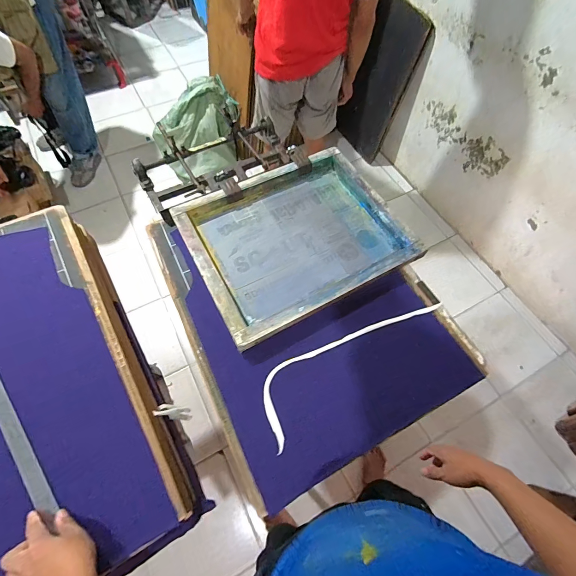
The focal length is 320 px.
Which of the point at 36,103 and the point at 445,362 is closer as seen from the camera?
the point at 445,362

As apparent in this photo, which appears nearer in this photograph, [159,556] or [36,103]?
[159,556]

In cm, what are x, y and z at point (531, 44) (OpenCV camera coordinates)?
(94.4, -94.6, 125.5)

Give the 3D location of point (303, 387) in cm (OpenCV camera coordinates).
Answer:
(3.6, 23.0, 75.0)

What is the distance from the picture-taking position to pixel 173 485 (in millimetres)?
562

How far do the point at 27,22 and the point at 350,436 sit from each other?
210.3cm

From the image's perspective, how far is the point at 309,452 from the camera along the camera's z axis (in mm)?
692

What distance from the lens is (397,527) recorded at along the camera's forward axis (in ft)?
1.208

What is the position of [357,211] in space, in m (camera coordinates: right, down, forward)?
(0.214, -0.237, 1.005)

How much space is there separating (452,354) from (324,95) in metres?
1.192

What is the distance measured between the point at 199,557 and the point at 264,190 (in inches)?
53.12

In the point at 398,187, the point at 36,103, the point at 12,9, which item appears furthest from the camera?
the point at 398,187

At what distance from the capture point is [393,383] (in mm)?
782

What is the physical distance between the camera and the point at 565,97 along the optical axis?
1244 mm

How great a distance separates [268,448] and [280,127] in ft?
4.538

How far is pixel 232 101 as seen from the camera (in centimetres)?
195.7

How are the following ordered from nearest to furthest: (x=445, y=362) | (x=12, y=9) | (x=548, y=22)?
(x=445, y=362) < (x=548, y=22) < (x=12, y=9)

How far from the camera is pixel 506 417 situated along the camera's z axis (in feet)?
4.970

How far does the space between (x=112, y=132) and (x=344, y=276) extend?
2.330m

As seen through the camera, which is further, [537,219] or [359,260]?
[537,219]

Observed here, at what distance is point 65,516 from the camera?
1.741 feet

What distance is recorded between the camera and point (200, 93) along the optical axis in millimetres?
1867

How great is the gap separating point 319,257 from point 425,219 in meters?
1.495
